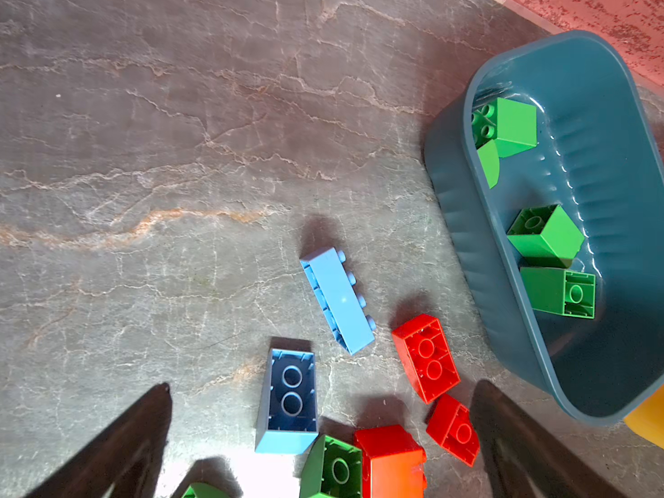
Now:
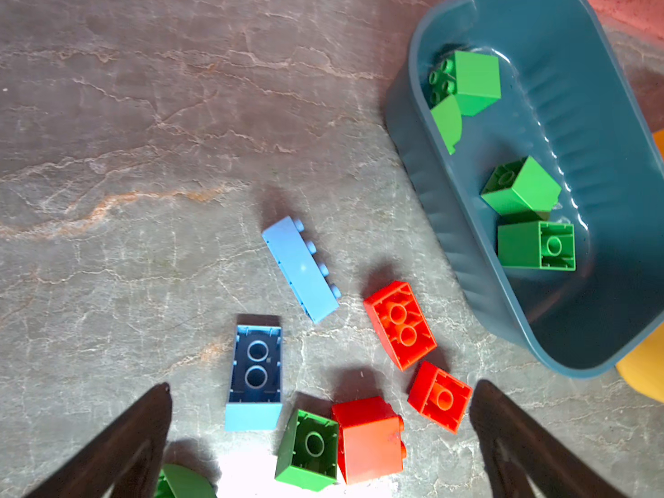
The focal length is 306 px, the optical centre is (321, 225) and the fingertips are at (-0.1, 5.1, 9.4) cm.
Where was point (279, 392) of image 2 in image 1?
[314, 421]
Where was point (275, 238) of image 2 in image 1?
[320, 267]
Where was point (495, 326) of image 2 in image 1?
[513, 363]
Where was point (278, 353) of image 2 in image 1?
[311, 379]
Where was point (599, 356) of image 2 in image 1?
[614, 404]
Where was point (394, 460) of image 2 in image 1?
[416, 491]
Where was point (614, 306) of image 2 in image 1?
[626, 354]
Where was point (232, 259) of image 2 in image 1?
[269, 282]
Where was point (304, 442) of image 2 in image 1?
[330, 468]
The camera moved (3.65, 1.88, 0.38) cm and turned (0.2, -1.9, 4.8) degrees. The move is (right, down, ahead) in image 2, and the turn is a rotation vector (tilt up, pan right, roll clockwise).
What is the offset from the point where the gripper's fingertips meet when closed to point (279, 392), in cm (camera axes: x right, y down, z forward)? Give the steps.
Same point in image 1: (314, 421)
Lens distortion: small
With the camera's turn undone = (314, 421) rotated by (-0.2, 1.9, -4.8) degrees = (341, 422)
Shift in x = 341 − 279 = 62 px
Pixels from centre = 341 − 321 = 20 px
Depth = (focal length × move right − pixels from centre × move ahead) ÷ shift = (306 × 3.65 − 20 × 0.38) ÷ 62 = (1116.9 − 7.6) ÷ 62 = 1109.3 ÷ 62 = 17.9 cm
Right of the camera ≈ -2.5 cm
Down from the camera ≈ 9.1 cm
From the fingertips = (right, down, depth) − fingertips = (-2.5, 9.1, 17.9) − (-0.1, 5.1, 9.4) = (-2.4, 4.0, 8.5) cm
Between the fingers? no
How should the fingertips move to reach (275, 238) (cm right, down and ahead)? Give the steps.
Same point in image 1: (320, 267)
Lens distortion: small
With the camera's turn undone = (320, 267) rotated by (-0.2, 1.9, -4.8) degrees = (334, 268)
Shift in x = 334 − 275 = 59 px
Pixels from centre = 334 − 321 = 13 px
Depth = (focal length × move right − pixels from centre × move ahead) ÷ shift = (306 × 3.65 − 13 × 0.38) ÷ 59 = (1116.9 − 4.94) ÷ 59 = 1111.96 ÷ 59 = 18.8 cm
Right of the camera = (x − centre x) × depth ÷ focal length = (275 − 321) × 18.8 ÷ 306 = -2.8 cm
Down from the camera = (y − centre y) × depth ÷ focal length = (238 − 225) × 18.8 ÷ 306 = 0.8 cm
From the fingertips = (right, down, depth) − fingertips = (-2.8, 0.8, 18.8) − (-0.1, 5.1, 9.4) = (-2.7, -4.3, 9.4) cm
Between the fingers? no
